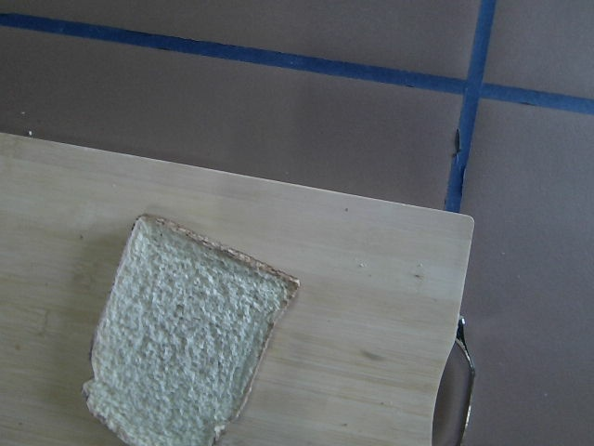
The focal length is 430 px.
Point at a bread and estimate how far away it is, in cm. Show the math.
Position in the image: (192, 310)
Edge pixels: (103, 312), (252, 378)
Size in the image = sqrt((252 - 103)^2 + (378 - 312)^2) = 163 px
Real size ≈ 10.5 cm
Distance = focal length * real size / size in the image = 430 * 10.5 / 163 = 27.7 cm
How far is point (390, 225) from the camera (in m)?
0.277
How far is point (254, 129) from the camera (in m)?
0.292
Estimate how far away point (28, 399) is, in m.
0.280
